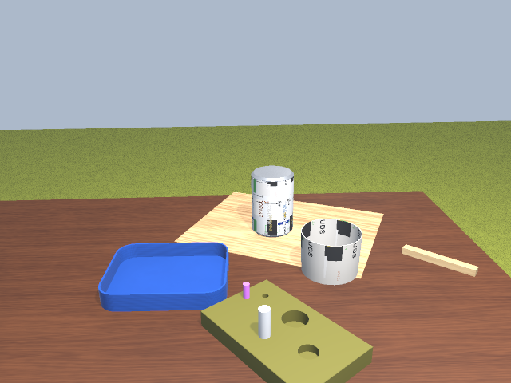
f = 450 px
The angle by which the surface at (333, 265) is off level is 88°.
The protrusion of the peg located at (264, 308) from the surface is 3.6cm.
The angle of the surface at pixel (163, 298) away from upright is 2°.
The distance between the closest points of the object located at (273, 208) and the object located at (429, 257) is 19.0cm.
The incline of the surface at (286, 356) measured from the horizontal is 0°.
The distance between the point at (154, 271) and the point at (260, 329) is 23.9cm.
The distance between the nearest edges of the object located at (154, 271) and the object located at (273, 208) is 9.4cm.
